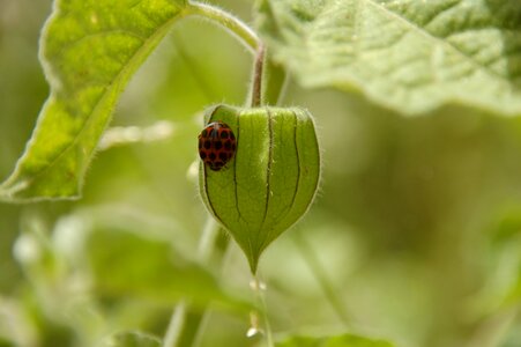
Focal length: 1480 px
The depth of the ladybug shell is 21 cm.
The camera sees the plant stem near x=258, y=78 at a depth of 22 cm.
